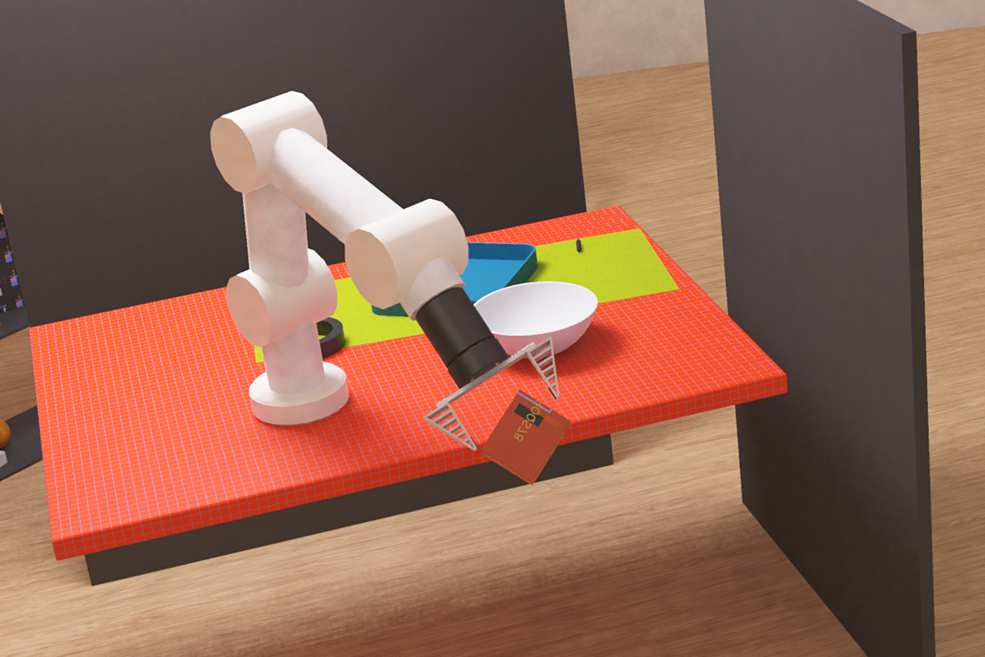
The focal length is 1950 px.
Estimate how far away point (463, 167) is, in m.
3.335
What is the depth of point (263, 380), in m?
2.626
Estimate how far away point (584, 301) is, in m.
2.717
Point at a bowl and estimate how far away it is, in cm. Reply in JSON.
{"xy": [538, 315], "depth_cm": 275.4}
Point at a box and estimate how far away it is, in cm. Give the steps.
Pixel: (525, 437)
Endpoints: (505, 469), (545, 406)
Apparent span = sqrt((545 - 505)^2 + (469 - 406)^2) = 75 px
Physical span: about 8.6 cm
Distance = focal length * physical span / apparent span = 1950 * 8.6 / 75 = 223.6 cm
